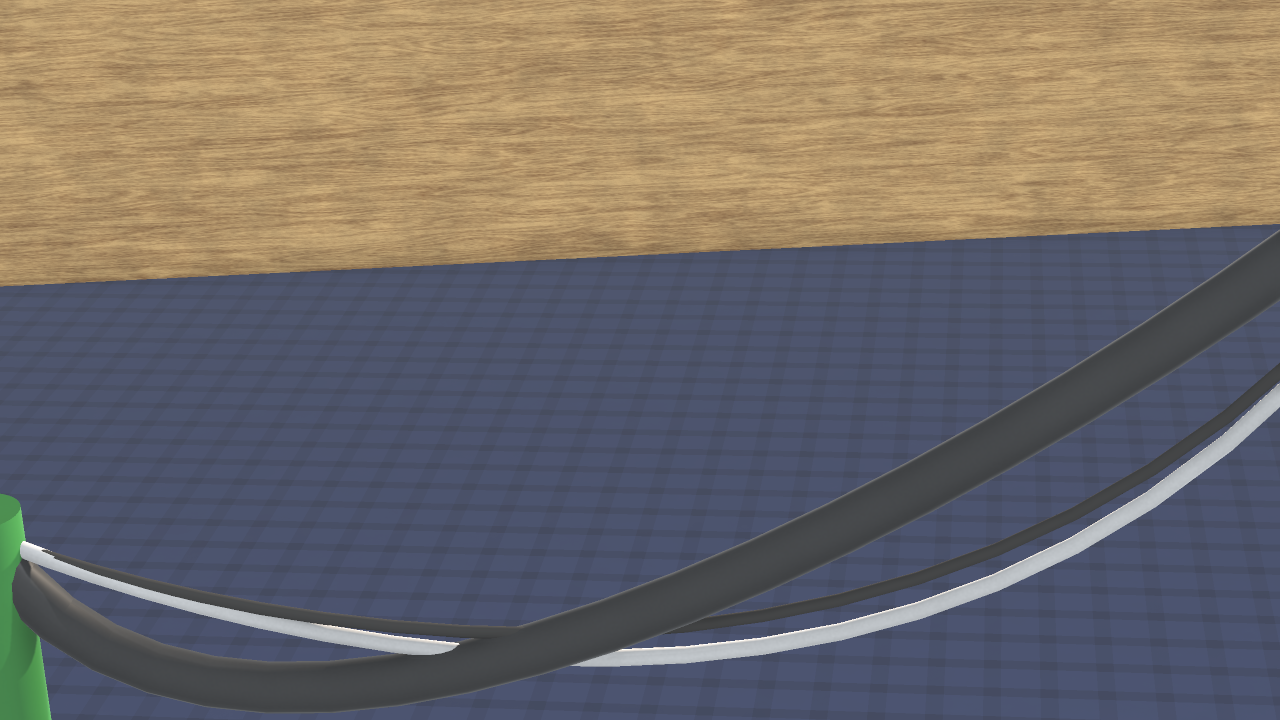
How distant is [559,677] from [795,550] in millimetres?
2002

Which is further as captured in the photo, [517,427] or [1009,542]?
[517,427]

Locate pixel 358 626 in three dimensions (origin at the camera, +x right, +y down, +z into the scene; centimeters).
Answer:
(-6.6, 6.3, 59.9)

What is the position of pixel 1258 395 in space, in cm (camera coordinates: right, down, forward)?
(13.5, 0.8, 55.4)

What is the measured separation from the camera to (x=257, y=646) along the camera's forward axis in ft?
8.661

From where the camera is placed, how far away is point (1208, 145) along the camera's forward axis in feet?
12.058

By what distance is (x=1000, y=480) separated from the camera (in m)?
2.945

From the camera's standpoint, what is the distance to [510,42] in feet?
11.745

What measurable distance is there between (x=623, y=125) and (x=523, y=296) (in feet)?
0.953

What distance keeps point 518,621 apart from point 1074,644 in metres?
0.576

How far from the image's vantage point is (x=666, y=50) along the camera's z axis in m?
3.593

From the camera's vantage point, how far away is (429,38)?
140.69 inches

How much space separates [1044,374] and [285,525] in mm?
991

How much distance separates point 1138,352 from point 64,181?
3230 millimetres

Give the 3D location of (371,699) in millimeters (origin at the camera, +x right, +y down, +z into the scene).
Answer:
(-63, 80, 601)

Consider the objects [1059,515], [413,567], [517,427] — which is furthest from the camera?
[517,427]

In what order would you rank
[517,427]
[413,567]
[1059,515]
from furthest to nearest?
[517,427], [413,567], [1059,515]

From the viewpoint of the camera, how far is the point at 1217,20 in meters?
3.606

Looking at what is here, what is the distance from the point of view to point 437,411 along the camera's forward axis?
319.7cm

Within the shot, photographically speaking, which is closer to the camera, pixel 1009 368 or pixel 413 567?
pixel 413 567

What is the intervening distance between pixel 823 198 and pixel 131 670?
3.119 m

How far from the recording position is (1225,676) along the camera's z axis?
8.218ft
